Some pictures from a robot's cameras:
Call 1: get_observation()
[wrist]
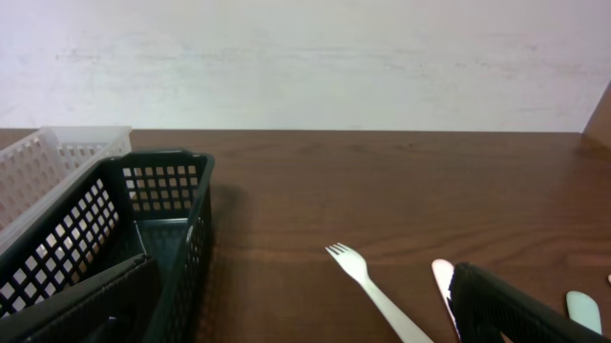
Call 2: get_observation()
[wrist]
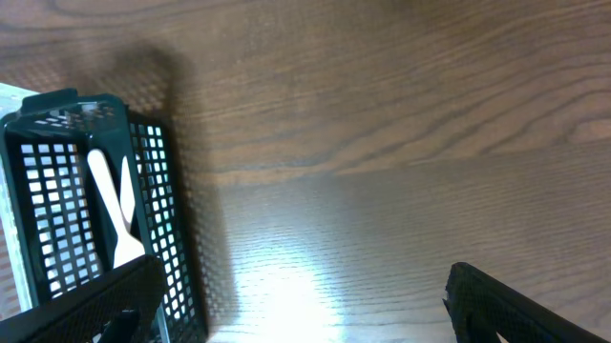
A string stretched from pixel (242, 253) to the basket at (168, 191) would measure 0.103m.
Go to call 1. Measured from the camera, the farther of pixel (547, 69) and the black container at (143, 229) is pixel (547, 69).
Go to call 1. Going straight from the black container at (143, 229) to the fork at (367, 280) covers 0.263m.
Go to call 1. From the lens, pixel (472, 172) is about 0.485m away.
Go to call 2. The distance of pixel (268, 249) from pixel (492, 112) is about 0.266m.
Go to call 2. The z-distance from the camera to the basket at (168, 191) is 0.321m.
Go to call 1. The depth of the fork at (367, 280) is 0.302m.
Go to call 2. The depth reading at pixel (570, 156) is 0.289m.
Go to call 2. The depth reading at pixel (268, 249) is 0.337m.
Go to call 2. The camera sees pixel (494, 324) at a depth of 0.073m.
